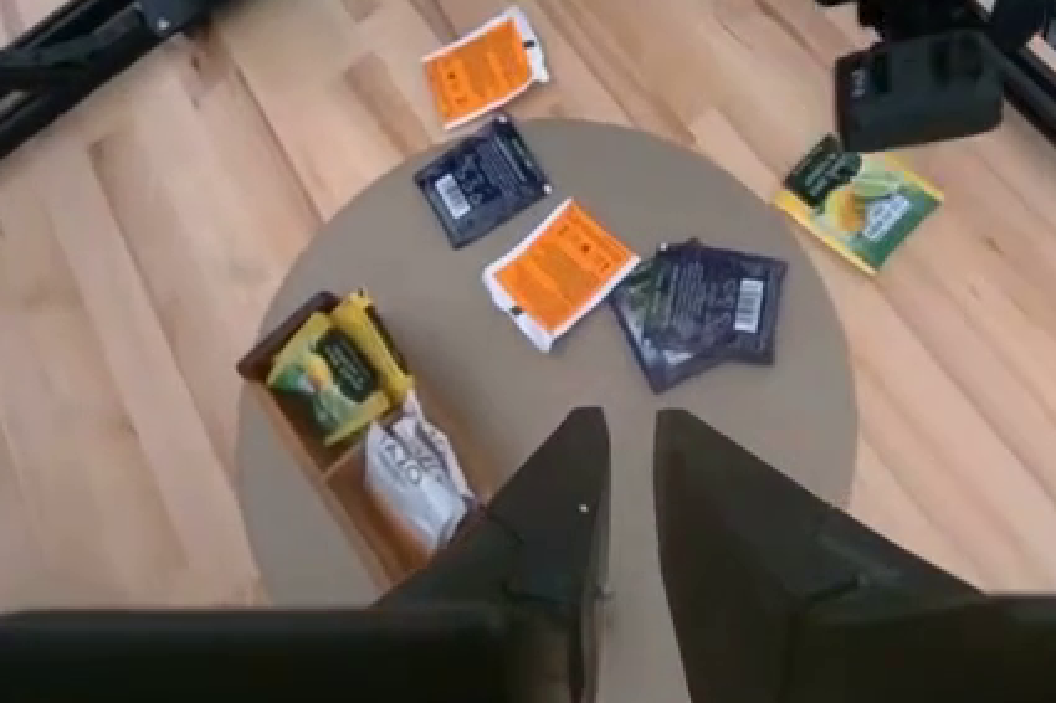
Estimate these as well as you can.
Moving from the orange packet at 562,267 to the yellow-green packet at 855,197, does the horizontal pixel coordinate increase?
yes
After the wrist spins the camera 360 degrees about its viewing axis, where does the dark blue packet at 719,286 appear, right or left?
right
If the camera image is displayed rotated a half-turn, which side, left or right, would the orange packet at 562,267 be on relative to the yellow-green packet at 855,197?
right
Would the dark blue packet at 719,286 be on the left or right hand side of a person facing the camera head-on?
left
